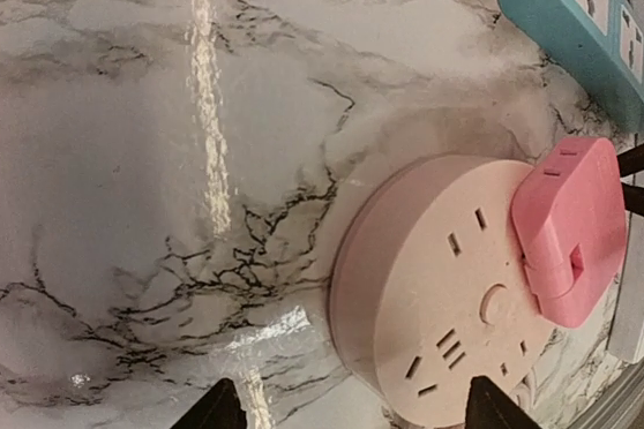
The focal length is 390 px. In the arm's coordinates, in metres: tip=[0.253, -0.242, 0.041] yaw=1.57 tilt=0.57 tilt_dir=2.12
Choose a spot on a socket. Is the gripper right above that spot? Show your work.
Socket: at (433, 307)
Going straight down, the gripper lands at: (302, 341)
Gap right in the picture ≈ 0.032 m
Gap up in the picture ≈ 0.017 m
Picture right, in the arm's axes = (cos(yaw), sin(yaw)) = (cos(1.57), sin(1.57)) = (0.001, 1.000)
Picture up, in the arm's axes = (-sin(yaw), cos(yaw)) = (-1.000, 0.001)
Move = gap right * picture right + gap up * picture up = 0.032 * (0.001, 1.000) + 0.017 * (-1.000, 0.001) = (-0.017, 0.032) m
New position = tip + move = (0.253, -0.242) + (-0.017, 0.032) = (0.236, -0.210) m
Length of the move = sqrt((-0.017)^2 + 0.032^2) = 0.036 m
Lined up (within 0.02 m)? 0.036 >= 0.02, so no
